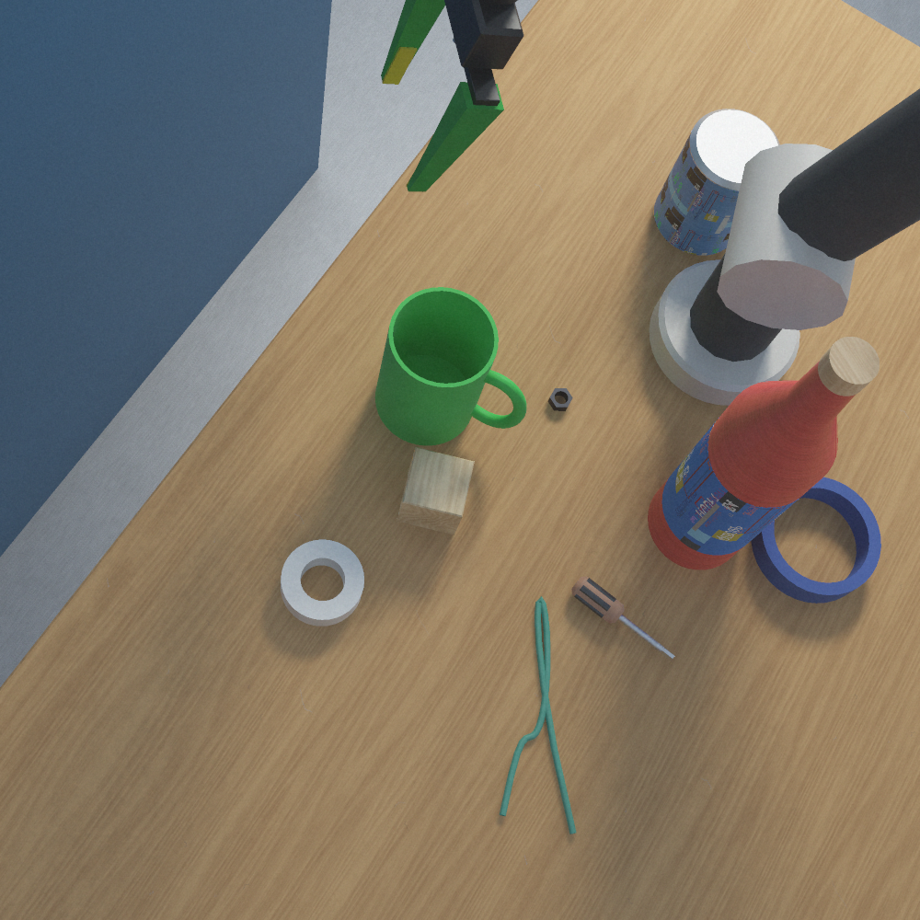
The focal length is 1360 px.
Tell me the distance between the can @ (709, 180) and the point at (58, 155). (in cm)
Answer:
62.9 centimetres
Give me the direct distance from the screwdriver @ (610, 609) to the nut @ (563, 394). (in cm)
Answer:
17.9 centimetres
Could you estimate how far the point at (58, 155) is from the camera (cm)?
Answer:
129.3 centimetres
